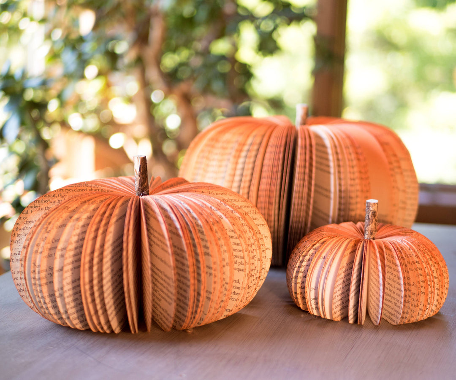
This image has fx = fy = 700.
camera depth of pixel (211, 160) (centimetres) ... 56
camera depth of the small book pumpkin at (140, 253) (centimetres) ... 45
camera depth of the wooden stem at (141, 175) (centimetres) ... 47
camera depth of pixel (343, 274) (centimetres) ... 46
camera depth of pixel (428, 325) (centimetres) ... 47
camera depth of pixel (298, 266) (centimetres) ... 48
